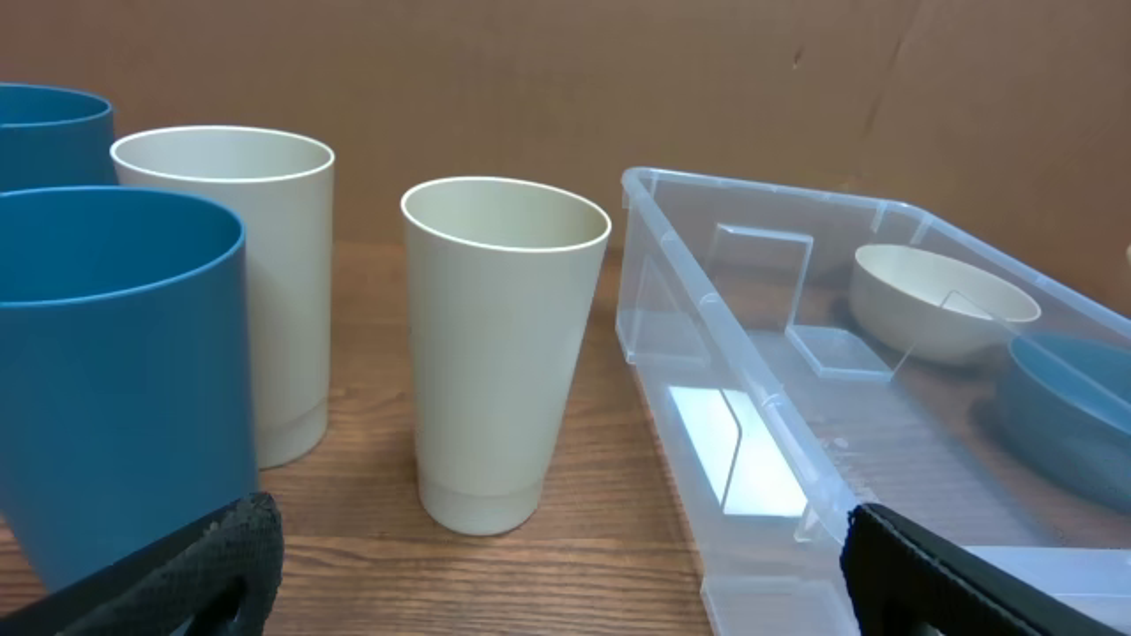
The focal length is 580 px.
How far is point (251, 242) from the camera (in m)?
0.249
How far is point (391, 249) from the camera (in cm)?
59.4
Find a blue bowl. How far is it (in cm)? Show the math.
Location: (1066, 380)
Endpoints: (1063, 336), (1063, 486)
Apparent span = 486 - 336 = 150 px
Real span ≈ 9.8 cm
Distance = focal length × real span / apparent span = 580 × 9.8 / 150 = 37.9 cm
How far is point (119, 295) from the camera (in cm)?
15.9
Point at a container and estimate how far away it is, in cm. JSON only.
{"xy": [877, 405], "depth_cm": 45.9}
